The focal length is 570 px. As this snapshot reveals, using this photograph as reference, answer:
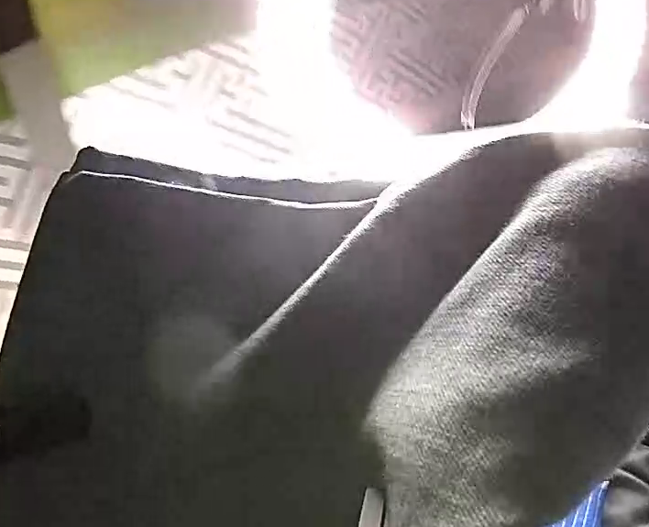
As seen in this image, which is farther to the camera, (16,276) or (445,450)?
(16,276)

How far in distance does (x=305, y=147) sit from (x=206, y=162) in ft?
0.370

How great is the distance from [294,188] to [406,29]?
260 millimetres

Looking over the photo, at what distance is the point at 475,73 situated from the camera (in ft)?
1.387

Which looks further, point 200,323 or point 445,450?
point 200,323

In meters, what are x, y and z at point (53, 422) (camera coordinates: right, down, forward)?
(-0.112, 0.059, 0.204)

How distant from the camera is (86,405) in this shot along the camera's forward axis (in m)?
0.208

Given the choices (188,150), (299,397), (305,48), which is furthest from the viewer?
(188,150)

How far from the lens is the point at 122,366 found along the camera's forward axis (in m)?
0.211

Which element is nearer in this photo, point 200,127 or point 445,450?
point 445,450

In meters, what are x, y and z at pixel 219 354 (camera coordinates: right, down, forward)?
(-0.038, 0.032, 0.200)

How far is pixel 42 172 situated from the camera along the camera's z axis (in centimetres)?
41.2

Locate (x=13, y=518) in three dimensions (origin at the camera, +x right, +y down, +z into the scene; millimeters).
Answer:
(-141, 101, 200)

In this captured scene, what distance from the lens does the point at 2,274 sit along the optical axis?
401mm

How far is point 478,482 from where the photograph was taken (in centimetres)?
8.8

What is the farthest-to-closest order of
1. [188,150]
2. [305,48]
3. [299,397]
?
[188,150] > [305,48] > [299,397]

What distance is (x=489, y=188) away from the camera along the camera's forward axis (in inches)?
5.71

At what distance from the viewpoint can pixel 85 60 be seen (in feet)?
1.367

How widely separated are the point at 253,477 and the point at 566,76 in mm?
385

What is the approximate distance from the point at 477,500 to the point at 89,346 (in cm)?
17.4

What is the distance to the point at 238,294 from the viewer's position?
20.7 cm

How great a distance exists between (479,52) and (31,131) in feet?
1.173

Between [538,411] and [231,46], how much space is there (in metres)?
0.492
